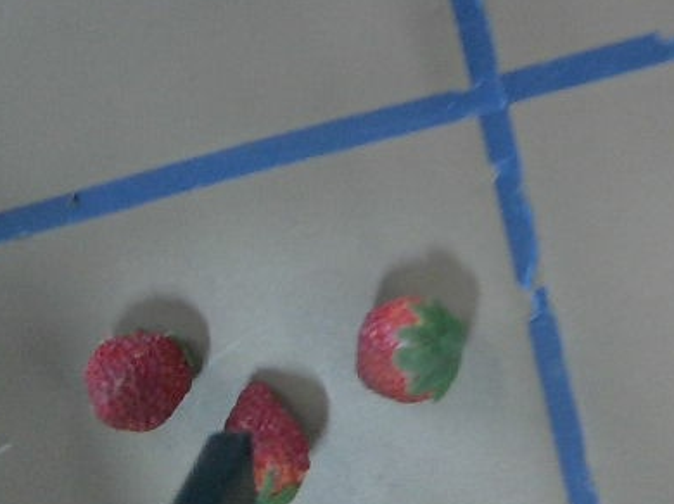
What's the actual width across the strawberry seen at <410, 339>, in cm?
about 3.1 centimetres

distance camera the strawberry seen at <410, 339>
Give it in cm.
about 23.3 centimetres

